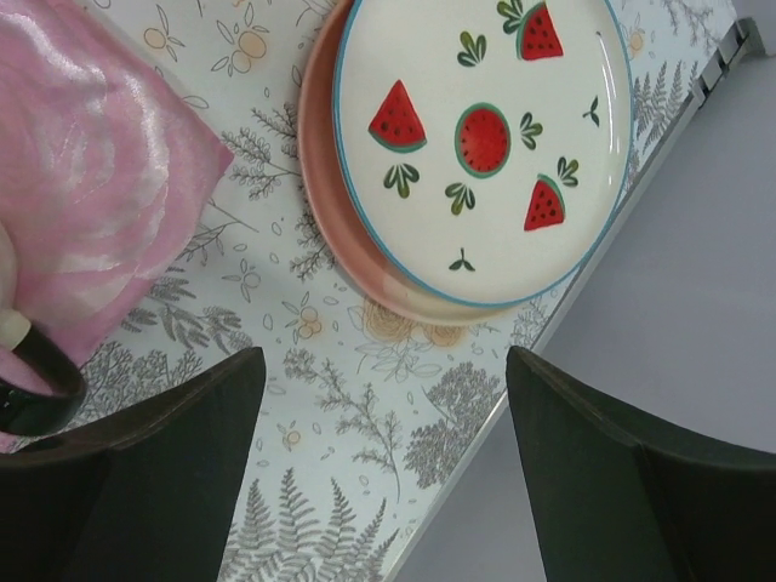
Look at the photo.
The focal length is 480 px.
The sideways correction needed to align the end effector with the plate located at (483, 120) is 0.05 meters right.
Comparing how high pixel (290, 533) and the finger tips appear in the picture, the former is lower.
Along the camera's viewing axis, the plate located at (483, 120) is 0.27 meters out.
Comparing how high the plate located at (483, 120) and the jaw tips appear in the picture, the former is higher.
